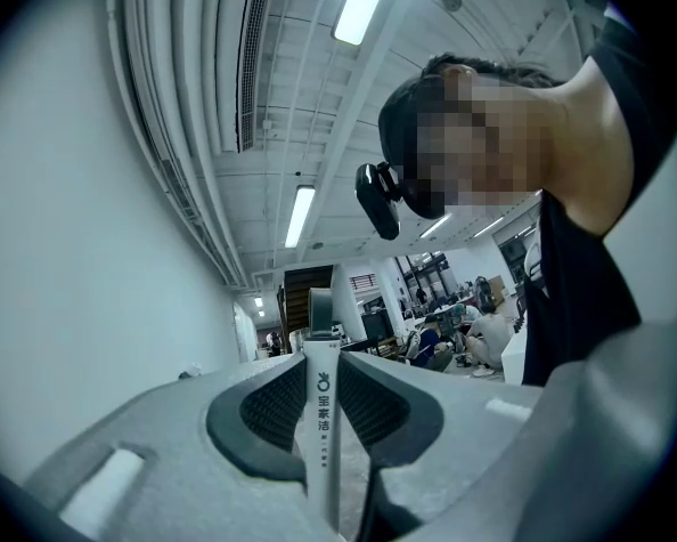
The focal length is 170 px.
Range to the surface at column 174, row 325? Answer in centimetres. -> 110.8
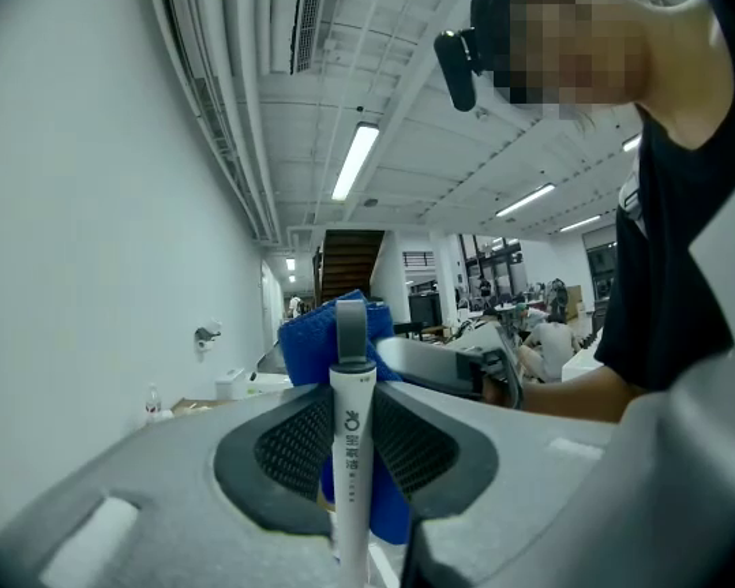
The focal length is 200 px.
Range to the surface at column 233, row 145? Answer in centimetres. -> 134.9
